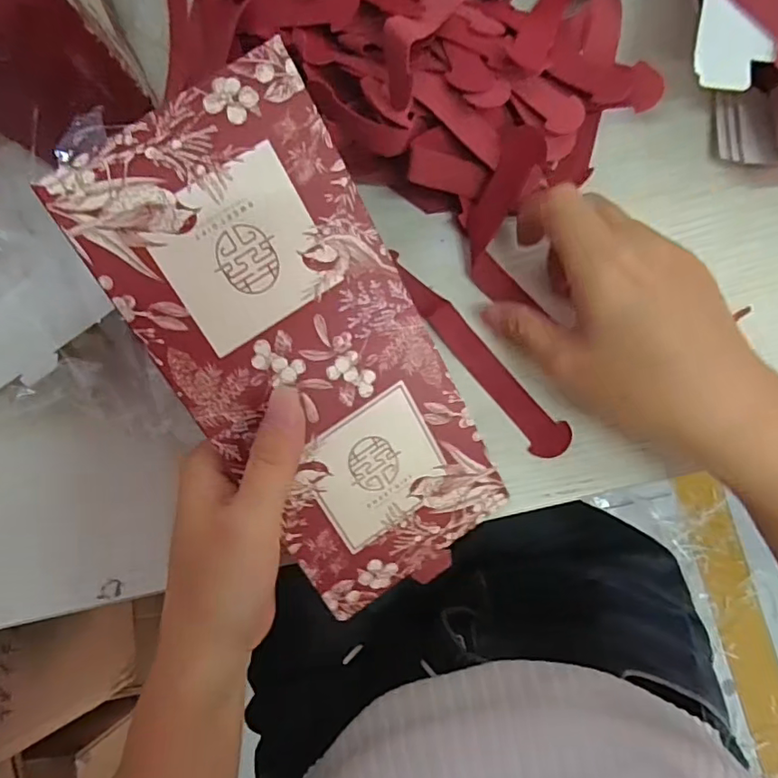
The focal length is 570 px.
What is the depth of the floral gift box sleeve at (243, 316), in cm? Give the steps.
Endpoints: (147, 113), (430, 580)
Actual size ≈ 22.1 cm
Size in the image = sqrt((430 - 147)^2 + (580 - 113)^2) = 546 px
Depth = focal length * actual size / size in the image = 570 * 22.1 / 546 = 23.1 cm
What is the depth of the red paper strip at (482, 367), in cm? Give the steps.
Endpoints: (390, 254), (571, 441)
Actual size ≈ 13.0 cm
Size in the image = sqrt((571 - 390)^2 + (441 - 254)^2) = 260 px
Depth = focal length * actual size / size in the image = 570 * 13.0 / 260 = 28.5 cm
